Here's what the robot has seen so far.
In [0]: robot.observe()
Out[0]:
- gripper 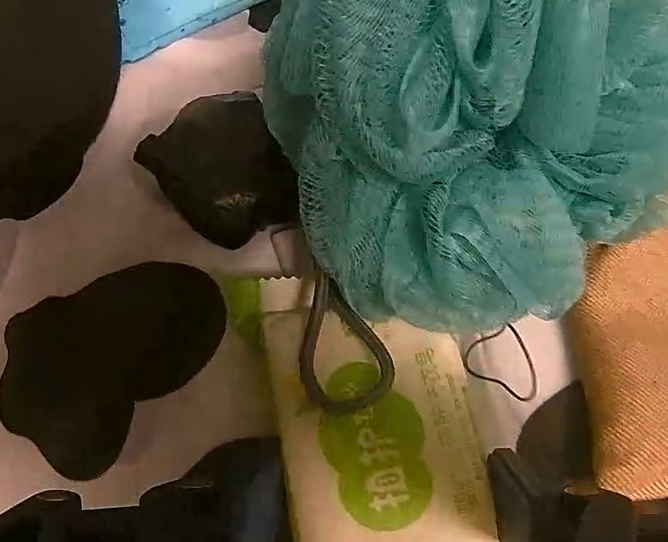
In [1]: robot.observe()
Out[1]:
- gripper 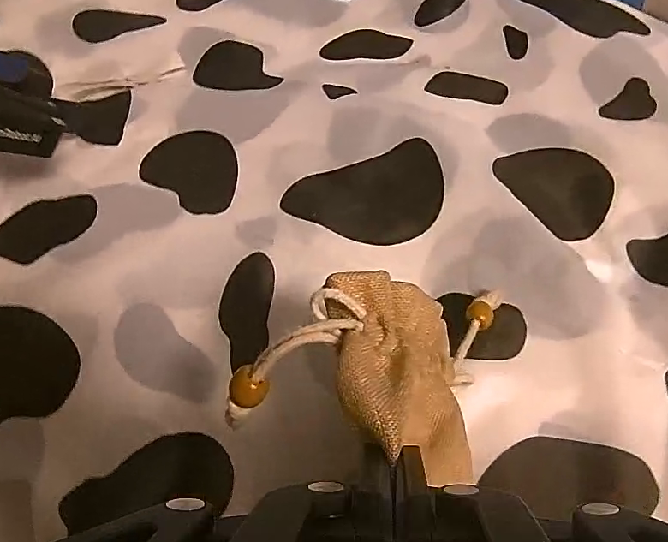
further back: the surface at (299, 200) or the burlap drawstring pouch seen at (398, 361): surface at (299, 200)
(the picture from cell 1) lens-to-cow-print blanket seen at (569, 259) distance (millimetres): 289
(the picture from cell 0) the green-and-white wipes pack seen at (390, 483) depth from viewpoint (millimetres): 128
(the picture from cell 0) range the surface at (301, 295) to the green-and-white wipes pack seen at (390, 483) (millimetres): 62
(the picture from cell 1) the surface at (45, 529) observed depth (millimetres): 220
